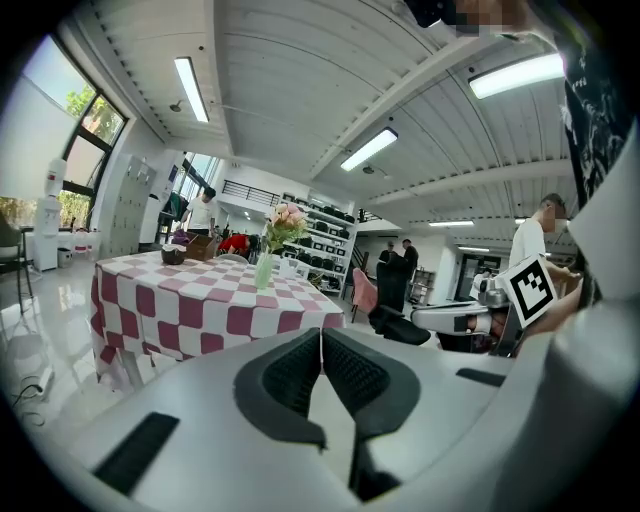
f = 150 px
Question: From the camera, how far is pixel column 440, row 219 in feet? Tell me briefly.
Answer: Pixel column 440, row 219 is at a depth of 12.6 ft.

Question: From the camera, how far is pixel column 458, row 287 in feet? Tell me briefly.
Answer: Pixel column 458, row 287 is at a depth of 15.4 ft.

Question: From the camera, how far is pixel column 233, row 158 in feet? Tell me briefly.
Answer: Pixel column 233, row 158 is at a depth of 9.5 ft.

